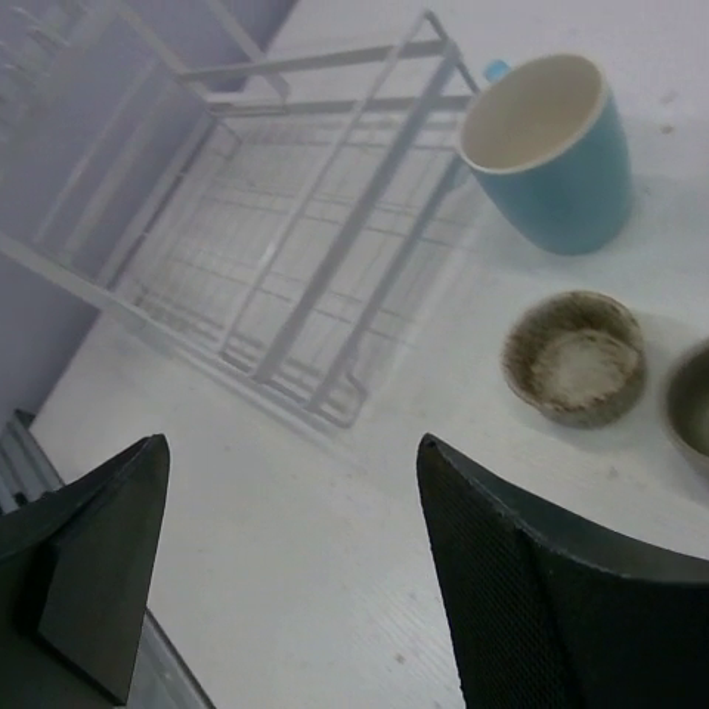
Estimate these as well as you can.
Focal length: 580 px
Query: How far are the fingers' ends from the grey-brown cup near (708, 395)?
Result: 240 mm.
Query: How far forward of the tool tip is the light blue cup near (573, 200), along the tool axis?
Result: 196 mm.
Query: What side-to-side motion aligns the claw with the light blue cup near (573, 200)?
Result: 157 mm right.
